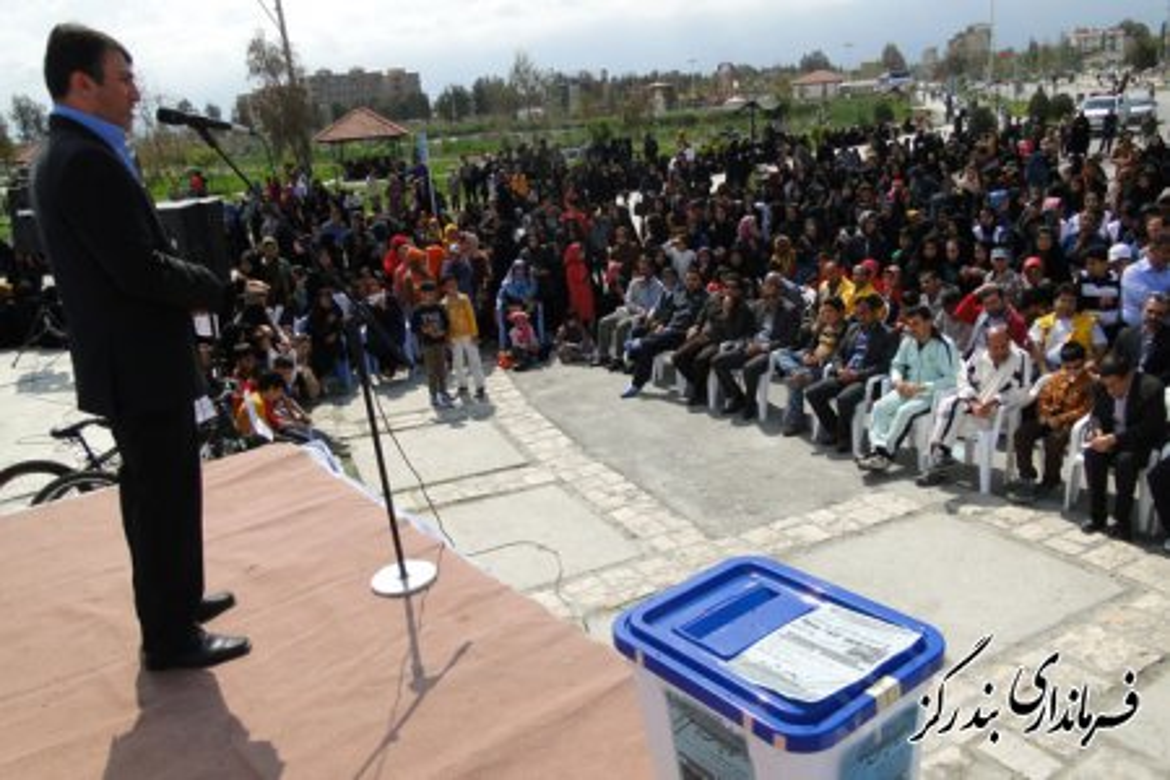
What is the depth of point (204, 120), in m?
2.93
